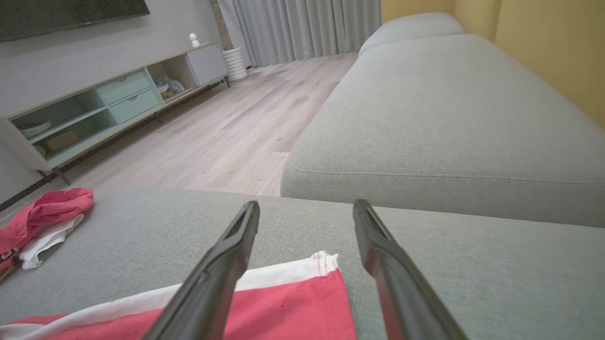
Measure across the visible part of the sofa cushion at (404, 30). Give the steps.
Actual span ≈ 54.1 cm
Edges: (367, 39), (455, 20)
Span in the image = sqrt((455 - 367)^2 + (39 - 20)^2) = 90 px
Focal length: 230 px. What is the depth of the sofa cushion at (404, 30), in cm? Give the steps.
Depth = focal length * actual span / span in the image = 230 * 54.1 / 90 = 138.3 cm
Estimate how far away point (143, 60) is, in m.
2.201
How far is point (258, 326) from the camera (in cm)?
15.9
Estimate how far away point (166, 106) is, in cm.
208.5
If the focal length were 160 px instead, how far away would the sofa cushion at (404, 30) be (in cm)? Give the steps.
Depth = focal length * actual span / span in the image = 160 * 54.1 / 90 = 96.2 cm
